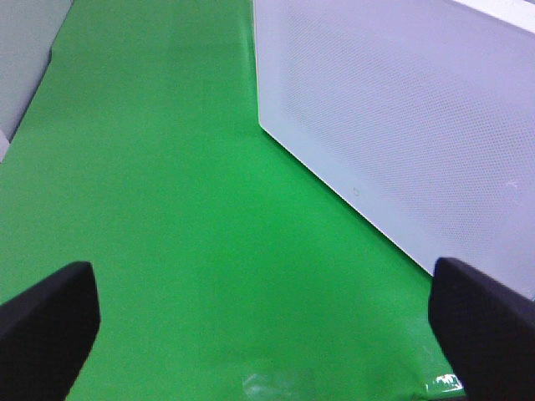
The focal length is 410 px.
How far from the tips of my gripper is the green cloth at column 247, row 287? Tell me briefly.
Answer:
The green cloth at column 247, row 287 lies roughly 0.297 m from the fingertips.
